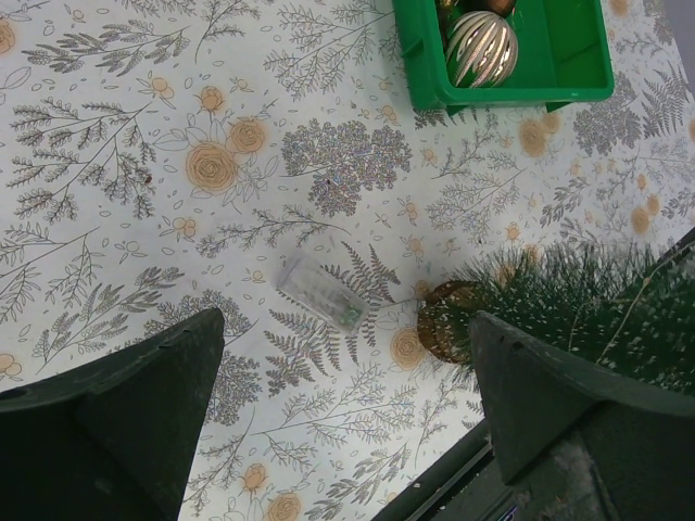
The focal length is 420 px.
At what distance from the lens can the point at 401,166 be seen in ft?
1.35

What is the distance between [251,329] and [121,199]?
137mm

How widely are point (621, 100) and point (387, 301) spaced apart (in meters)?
0.46

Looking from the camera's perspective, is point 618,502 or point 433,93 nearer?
point 618,502

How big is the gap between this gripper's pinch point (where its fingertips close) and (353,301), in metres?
0.21

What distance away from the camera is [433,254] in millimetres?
423

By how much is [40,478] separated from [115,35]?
0.34m

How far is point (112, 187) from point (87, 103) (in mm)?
62

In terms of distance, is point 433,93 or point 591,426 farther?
point 433,93

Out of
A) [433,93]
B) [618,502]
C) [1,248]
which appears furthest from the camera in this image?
[433,93]

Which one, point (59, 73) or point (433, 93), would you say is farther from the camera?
point (433, 93)

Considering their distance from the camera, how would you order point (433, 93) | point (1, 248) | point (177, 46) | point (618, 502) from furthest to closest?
point (433, 93), point (177, 46), point (1, 248), point (618, 502)

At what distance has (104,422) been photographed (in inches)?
3.05

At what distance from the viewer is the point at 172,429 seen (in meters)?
0.11

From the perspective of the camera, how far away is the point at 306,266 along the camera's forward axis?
0.35 metres

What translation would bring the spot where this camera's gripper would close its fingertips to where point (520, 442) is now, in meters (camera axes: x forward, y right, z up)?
(-0.046, 0.044, -0.025)

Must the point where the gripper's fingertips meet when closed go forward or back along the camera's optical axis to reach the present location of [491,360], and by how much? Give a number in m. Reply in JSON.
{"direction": "back", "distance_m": 0.024}

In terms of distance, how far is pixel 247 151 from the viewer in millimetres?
347

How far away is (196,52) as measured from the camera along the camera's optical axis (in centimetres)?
33.4

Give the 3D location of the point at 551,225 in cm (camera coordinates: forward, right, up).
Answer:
(49.9, 23.9, 4.7)

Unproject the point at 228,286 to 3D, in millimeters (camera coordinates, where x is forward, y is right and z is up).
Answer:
(335, -95, -17)

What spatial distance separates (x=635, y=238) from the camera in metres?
0.57

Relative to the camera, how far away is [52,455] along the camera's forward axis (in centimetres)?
6.4

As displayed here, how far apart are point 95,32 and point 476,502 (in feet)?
1.75

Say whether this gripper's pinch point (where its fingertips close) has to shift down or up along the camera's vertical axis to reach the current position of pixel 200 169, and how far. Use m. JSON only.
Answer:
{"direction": "up", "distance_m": 0.094}

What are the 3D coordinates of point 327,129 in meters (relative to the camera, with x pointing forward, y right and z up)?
(0.380, -0.019, 0.121)

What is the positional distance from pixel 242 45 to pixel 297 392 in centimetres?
29.4
